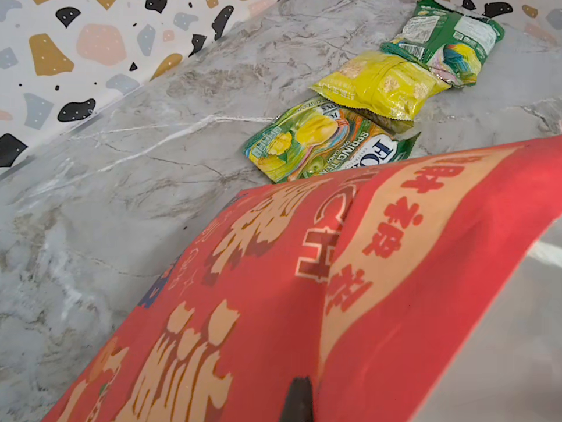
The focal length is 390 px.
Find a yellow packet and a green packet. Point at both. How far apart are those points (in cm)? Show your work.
Yellow packet: at (380, 84), depth: about 45.1 cm
Green packet: at (446, 40), depth: about 51.2 cm
Offset in the image plane: about 11.7 cm
Depth offset = 51.2 - 45.1 = 6.1 cm
Straight-line distance = sqrt(offset in the image plane^2 + depth offset^2) = sqrt(11.7^2 + 6.1^2) = 13.2 cm
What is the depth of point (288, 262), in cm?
13.2
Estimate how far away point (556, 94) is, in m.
0.501
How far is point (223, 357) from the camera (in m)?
0.126
